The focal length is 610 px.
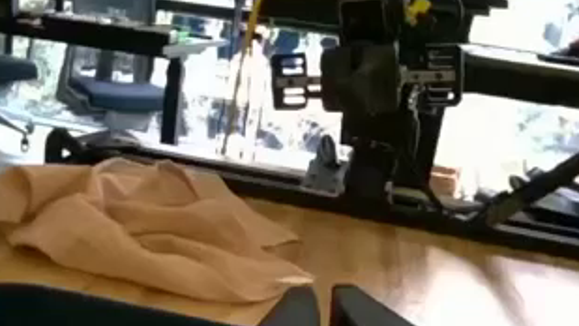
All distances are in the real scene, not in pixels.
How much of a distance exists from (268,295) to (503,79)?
79.0 centimetres

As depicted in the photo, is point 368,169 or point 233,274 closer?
point 233,274

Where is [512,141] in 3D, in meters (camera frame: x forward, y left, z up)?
(2.161, -0.767, 0.070)

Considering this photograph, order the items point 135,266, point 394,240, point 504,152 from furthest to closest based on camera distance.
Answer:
point 504,152, point 394,240, point 135,266

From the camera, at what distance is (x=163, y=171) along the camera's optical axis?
606 mm

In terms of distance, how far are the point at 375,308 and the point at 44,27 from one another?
2.355 metres

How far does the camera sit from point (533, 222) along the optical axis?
83.0 centimetres

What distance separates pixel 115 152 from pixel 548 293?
1.851ft

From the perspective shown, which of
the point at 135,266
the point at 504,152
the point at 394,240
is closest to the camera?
the point at 135,266

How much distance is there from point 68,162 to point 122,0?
6.133ft

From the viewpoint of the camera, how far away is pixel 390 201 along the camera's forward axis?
30.97 inches

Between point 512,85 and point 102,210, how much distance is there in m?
0.857

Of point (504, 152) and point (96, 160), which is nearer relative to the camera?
point (96, 160)

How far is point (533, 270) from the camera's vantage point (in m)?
0.690

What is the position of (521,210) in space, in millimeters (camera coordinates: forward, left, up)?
(810, -302, -64)

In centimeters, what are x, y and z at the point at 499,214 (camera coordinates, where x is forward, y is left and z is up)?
(80.2, -27.1, -6.8)

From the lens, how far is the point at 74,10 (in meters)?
2.390

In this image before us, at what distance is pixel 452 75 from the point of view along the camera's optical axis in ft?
1.975

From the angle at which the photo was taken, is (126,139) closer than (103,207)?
No

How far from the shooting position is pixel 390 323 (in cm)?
8.7

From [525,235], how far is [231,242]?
395mm

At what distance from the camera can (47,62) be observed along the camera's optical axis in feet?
10.942

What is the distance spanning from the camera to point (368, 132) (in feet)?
2.483
